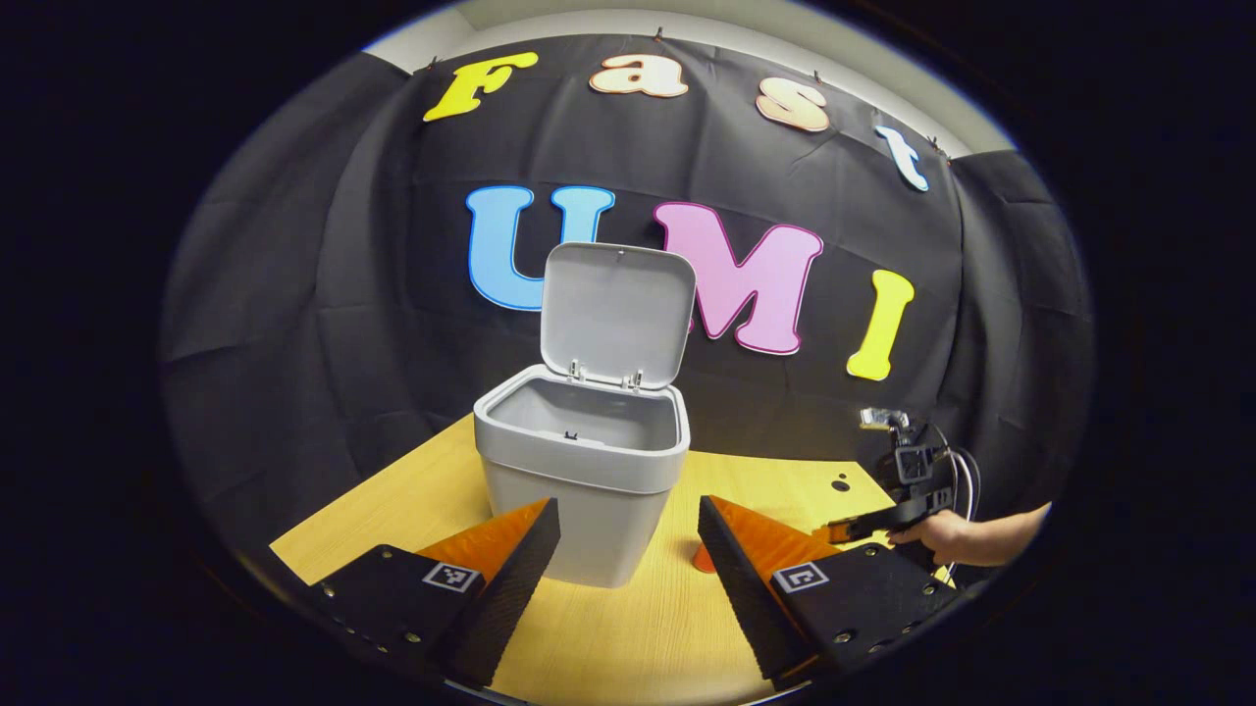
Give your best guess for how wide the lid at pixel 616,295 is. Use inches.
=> approximately 8 in
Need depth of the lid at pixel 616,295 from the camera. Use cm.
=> approximately 40 cm
